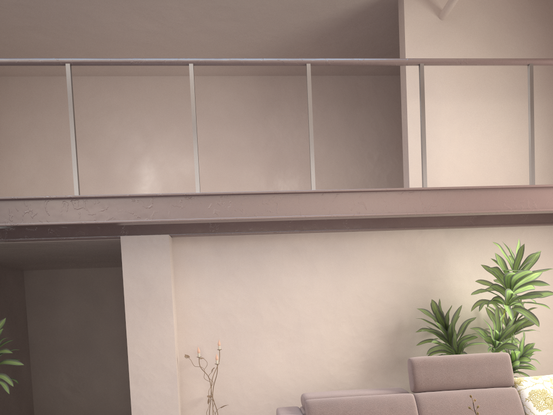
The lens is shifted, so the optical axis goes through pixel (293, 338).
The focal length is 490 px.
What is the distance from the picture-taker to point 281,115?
613 centimetres

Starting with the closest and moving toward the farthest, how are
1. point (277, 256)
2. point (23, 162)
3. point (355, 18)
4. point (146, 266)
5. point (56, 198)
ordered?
point (56, 198) < point (146, 266) < point (277, 256) < point (355, 18) < point (23, 162)

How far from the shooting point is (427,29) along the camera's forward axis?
452cm

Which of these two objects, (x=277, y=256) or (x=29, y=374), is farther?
(x=29, y=374)

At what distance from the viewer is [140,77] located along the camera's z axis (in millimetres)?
5953

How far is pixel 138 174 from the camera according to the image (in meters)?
6.01

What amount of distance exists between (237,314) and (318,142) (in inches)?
118

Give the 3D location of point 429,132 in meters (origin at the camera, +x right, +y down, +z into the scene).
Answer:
(1.27, -1.92, 4.57)

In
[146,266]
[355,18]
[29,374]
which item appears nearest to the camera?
[146,266]

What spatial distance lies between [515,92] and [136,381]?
4.39 meters

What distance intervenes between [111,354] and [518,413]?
5.17 meters

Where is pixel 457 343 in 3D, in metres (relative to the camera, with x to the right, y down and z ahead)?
(1.39, 0.05, 4.16)

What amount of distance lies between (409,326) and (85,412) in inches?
181

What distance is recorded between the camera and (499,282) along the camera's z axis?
13.8 feet

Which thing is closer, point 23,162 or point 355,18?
point 355,18

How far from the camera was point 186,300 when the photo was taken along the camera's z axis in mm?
4358

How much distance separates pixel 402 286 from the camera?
4527mm

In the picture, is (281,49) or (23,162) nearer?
(281,49)

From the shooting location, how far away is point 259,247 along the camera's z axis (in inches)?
173

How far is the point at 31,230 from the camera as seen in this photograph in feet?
13.8

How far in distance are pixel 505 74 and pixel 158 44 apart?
3577 mm

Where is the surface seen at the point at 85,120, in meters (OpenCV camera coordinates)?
(-2.51, -2.64, 5.92)

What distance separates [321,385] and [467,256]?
71.6 inches
